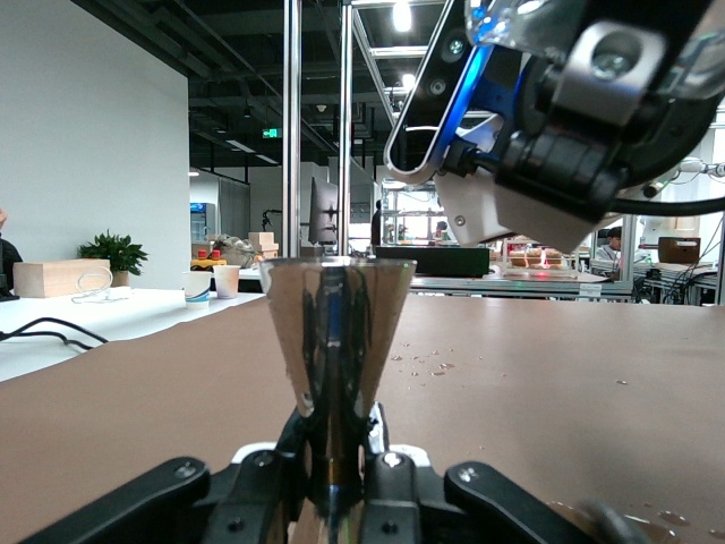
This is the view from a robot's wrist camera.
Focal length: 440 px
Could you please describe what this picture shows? A black gripper holds a shiny, double-ended cup above a brown work surface with scattered droplets, with another robotic arm at the upper right and a busy workshop-like room behind.
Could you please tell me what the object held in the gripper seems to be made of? Shiny, polished metal.
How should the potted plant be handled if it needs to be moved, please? Please hold it by the pot and keep it upright, rather than pulling on the leaves.
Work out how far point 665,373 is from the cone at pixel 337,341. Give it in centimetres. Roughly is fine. around 59 cm
